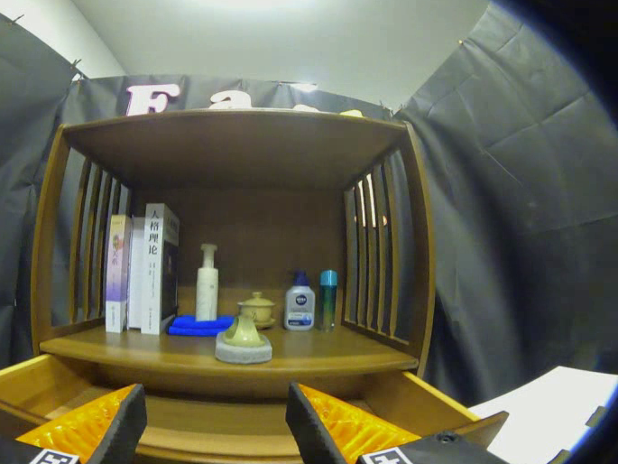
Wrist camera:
What's nearer the camera in this picture, the lidded cup at (257, 308) or the wooden cabinet at (51, 234)? That would be the wooden cabinet.
What's the camera depth reading for the folded blue cloth at (198, 325)? Maybe 466 mm.
What is the depth value of the pump bottle at (207, 282)? Roughly 542 mm from the viewpoint.
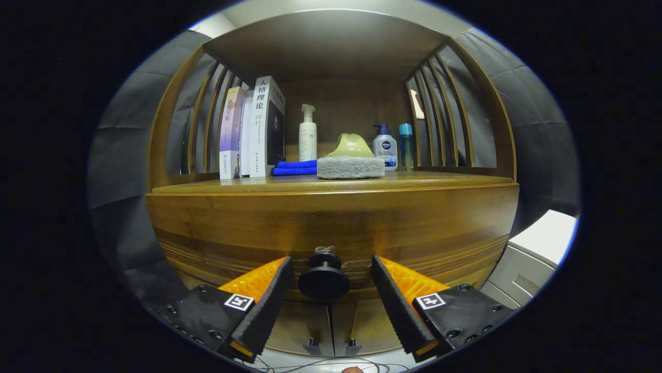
What's nearer the camera in this picture, the folded blue cloth at (297, 171) or the lotion bottle at (385, 147)? That would be the folded blue cloth.
What's the camera depth reading for the white pump bottle at (307, 134)? Maybe 367 mm.
What is the depth value of the green handle at (353, 147)? Roughly 170 mm from the viewpoint.
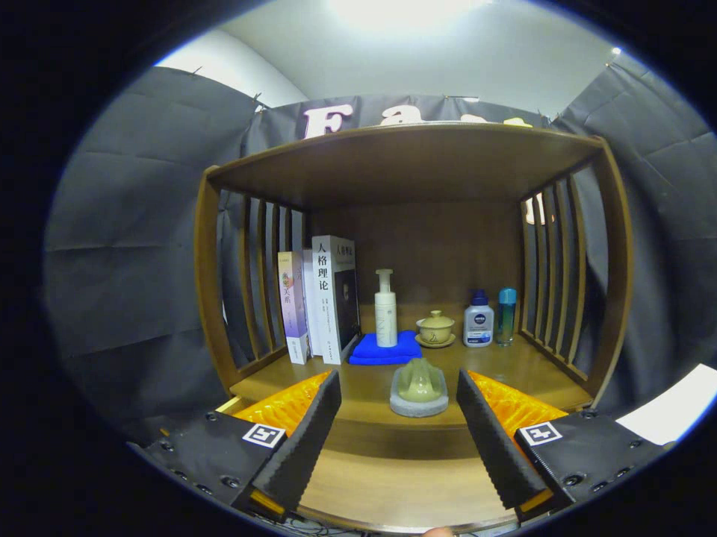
What's nearer the camera in this picture, the pink book at (291, 306) or the countertop at (373, 388)? That would be the countertop.
What's the camera depth reading for the point at (228, 306)? Maybe 897 mm.
What is the depth value of the square black-and-white marker at (263, 435)? Roughly 64 mm from the viewpoint.
